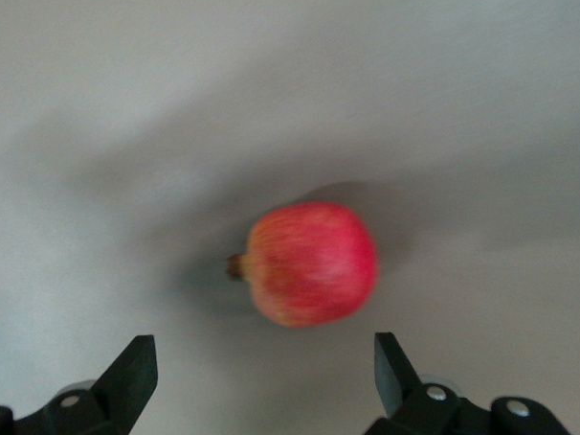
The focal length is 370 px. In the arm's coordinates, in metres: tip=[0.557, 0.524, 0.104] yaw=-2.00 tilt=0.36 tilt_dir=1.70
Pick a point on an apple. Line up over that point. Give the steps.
Apple: pixel (312, 263)
Spot straight below the gripper: (288, 301)
Error right in the picture ≈ 0.011 m
Error up in the picture ≈ 0.020 m
Picture right, in the arm's axes = (cos(yaw), sin(yaw)) = (cos(-2.00), sin(-2.00)) = (-0.416, -0.909)
Picture up, in the arm's axes = (-sin(yaw), cos(yaw)) = (0.909, -0.416)
Move = error right × picture right + error up × picture up = 0.011 × (-0.416, -0.909) + 0.020 × (0.909, -0.416) = (0.014, -0.018) m
Target = tip + move = (0.557, 0.524) + (0.014, -0.018) = (0.571, 0.506) m
Length of the move = √(0.014² + (-0.018)²) = 0.023 m
Lined up before the move (within 0.02 m)? 0.023 ≥ 0.02, so no
